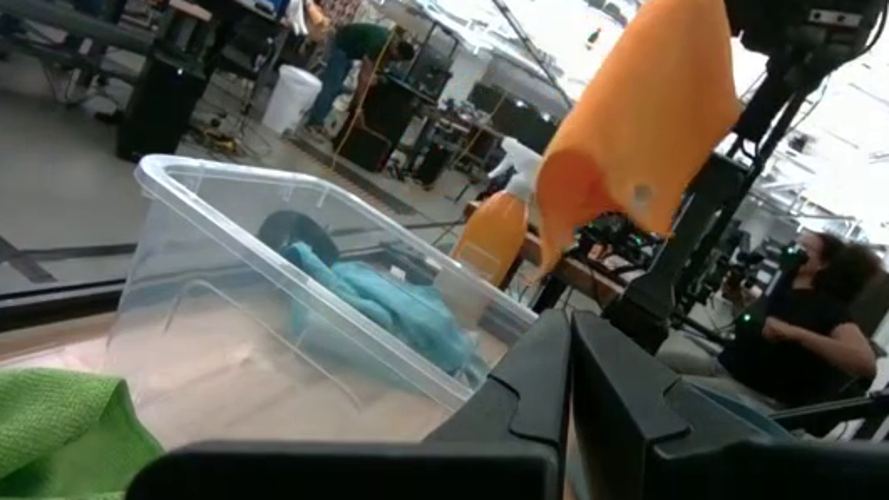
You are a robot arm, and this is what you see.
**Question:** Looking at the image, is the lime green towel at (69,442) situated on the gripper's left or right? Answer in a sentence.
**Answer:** The lime green towel at (69,442) is positioned to the gripper's left.

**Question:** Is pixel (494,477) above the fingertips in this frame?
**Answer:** No.

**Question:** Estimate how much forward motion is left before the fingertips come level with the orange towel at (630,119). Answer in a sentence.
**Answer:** The axial distance from the jaws to the orange towel at (630,119) is 0.327 meters.

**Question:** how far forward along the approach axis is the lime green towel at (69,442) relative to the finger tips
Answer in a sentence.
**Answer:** Measured along the approach axis, the fingertips are short of the lime green towel at (69,442) by 0.094 meters.

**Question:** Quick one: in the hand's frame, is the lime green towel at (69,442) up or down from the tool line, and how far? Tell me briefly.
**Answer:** You'd move 0.107 meters down.

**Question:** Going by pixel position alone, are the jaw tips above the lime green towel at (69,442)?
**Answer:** Yes.

